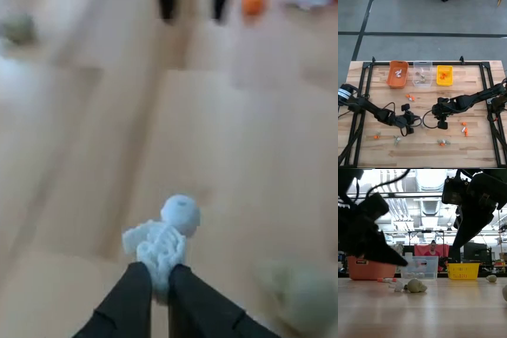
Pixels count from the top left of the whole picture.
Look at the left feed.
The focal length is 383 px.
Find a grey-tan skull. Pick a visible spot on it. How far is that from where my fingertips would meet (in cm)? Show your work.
Where the fingertips would meet: pixel (159, 282), depth ≈ 11.0 cm
Grey-tan skull: pixel (298, 297), depth ≈ 12.9 cm
Forward = object depth - fingertip depth = 12.9 - 11.0 = 1.9 cm
Right of the fingertips ≈ 4.9 cm
Down from the fingertips ≈ 0.9 cm
Total distance = sqrt(forward^2 + right^2 + down^2) = sqrt(1.9^2 + 4.9^2 + 0.9^2) = 5.3 cm
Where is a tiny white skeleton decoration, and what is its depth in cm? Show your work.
Pixel: (162, 236)
Edges: (130, 228), (185, 254)
Span in pixels = sqrt((185 - 130)^2 + (254 - 228)^2) = 61 px
Real span ≈ 1.8 cm
Depth = focal length * real span / span in pixels = 383 * 1.8 / 61 = 11.3 cm
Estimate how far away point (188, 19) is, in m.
0.305
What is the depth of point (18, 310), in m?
0.153
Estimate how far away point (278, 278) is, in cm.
13.9
